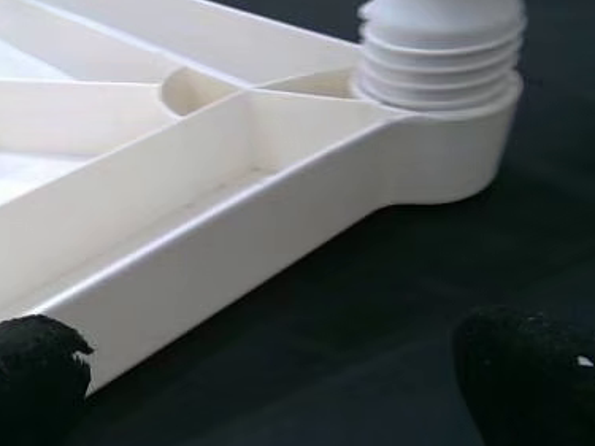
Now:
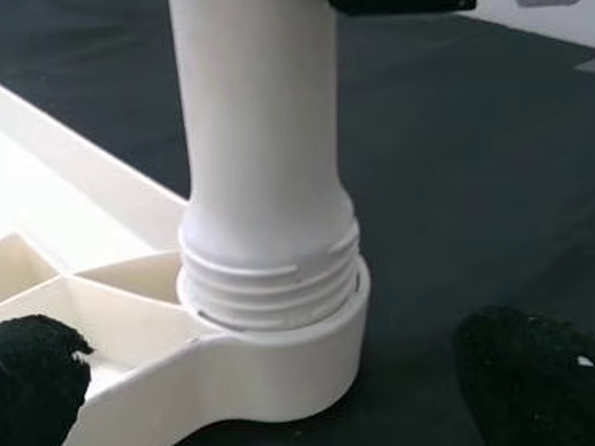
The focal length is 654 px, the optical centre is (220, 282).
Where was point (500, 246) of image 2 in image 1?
[591, 80]
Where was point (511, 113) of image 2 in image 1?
out of view
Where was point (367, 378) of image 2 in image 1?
[502, 172]
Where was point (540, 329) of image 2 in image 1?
on the gripper
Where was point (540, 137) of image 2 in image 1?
out of view
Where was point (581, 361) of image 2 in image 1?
on the gripper
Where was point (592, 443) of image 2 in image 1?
on the gripper
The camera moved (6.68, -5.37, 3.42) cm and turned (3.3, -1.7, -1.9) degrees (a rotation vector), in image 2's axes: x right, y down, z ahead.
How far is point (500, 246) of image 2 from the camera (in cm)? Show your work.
In image 1: (591, 80)
Lens distortion: small
Corrected for the turn = (591, 80) rotated by (-3.3, 1.7, 1.9) degrees = (617, 130)
Parallax in x = 617 - 500 = 117 px
Pixels from centre = 617 - 220 = 397 px
Depth = (focal length * move right - pixels from centre * move ahead) / parallax = (654 * 6.68 - 397 * 3.42) / 117 = (4368.72 - 1357.74) / 117 = 3010.98 / 117 = 25.7 cm
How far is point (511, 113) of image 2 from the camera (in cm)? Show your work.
In image 1: out of view, so can't triangulate
Depth by eye ≈ 34.6 cm
